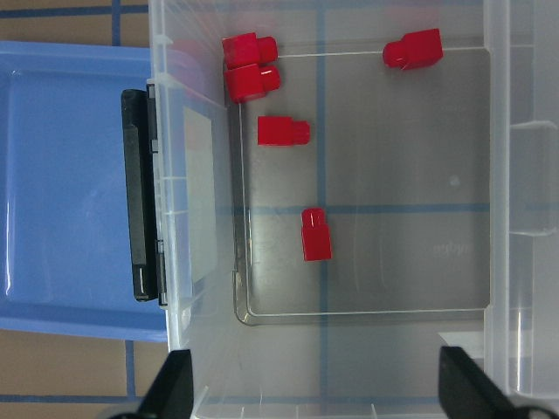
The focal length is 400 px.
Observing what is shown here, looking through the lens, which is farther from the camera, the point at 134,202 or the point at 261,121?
the point at 261,121

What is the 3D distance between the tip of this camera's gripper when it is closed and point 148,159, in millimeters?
235

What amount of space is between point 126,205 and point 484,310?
0.440 m

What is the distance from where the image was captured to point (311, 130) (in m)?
0.466

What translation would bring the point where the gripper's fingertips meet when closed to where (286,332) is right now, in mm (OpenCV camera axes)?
(-7, 88, 326)

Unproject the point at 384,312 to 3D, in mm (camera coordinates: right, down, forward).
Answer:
(122, 120, 480)

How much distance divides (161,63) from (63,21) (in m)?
0.257

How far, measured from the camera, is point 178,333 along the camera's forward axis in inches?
12.72

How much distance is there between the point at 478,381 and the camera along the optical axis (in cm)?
11.8

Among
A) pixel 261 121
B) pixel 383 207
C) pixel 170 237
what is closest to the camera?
pixel 170 237

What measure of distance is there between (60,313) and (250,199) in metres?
0.267

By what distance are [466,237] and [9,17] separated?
23.40 inches

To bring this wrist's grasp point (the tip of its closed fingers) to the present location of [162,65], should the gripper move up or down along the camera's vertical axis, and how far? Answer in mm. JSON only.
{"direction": "up", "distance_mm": 168}

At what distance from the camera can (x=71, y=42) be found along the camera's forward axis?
1.546ft

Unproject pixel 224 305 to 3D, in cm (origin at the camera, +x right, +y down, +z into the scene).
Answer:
(-6.3, 10.3, 44.6)

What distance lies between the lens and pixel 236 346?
48.6 centimetres

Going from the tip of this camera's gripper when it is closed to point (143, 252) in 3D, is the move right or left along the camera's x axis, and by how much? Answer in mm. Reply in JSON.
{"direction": "left", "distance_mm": 127}

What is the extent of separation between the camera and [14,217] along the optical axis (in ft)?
1.604

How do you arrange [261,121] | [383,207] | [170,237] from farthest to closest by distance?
[383,207], [261,121], [170,237]

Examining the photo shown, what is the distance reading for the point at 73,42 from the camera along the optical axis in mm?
471

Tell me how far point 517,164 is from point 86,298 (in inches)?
20.95

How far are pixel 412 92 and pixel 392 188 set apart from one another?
0.110 m

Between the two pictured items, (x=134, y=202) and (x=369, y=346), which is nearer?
(x=134, y=202)

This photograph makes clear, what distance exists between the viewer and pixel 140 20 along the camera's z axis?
46.6 cm

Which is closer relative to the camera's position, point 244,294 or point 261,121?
point 261,121

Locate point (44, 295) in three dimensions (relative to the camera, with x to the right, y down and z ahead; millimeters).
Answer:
(-290, 103, 495)

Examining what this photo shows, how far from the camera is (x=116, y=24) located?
468 millimetres
